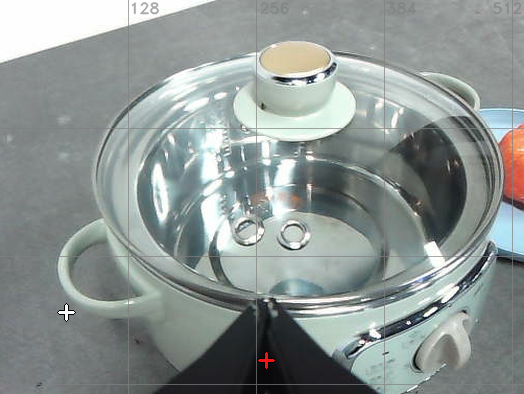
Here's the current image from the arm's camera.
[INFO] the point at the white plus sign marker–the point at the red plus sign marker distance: 327 mm
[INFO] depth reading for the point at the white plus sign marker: 389 mm
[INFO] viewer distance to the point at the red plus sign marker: 110 mm
